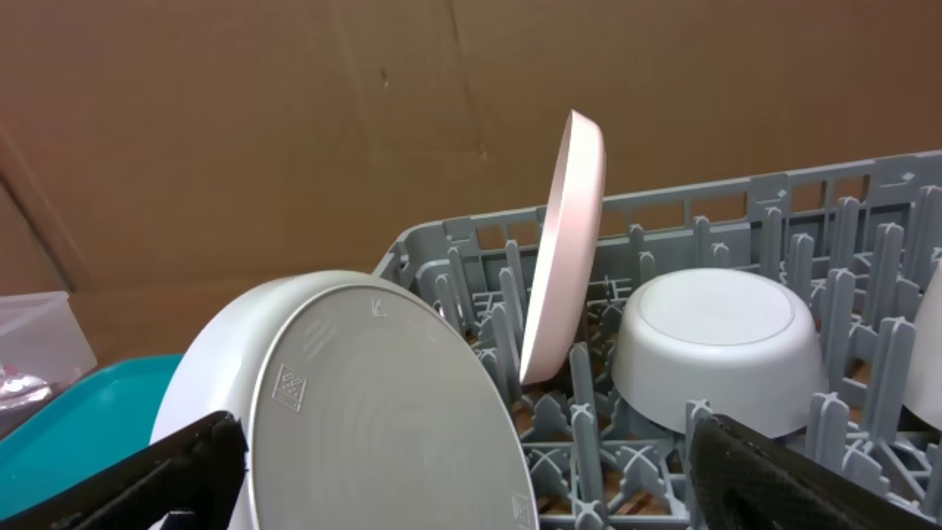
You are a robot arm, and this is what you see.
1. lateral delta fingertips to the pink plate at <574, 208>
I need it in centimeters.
5.3 centimeters to the right
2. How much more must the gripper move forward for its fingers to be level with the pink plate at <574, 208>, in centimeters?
15.9 centimeters
